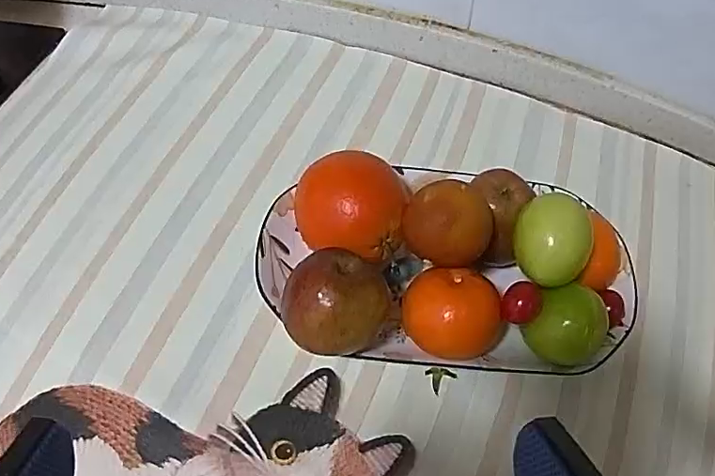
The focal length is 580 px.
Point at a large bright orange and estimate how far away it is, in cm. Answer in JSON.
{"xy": [451, 309], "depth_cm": 33.1}
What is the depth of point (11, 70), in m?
0.570
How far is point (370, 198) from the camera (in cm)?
35.4
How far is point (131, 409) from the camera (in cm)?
36.7
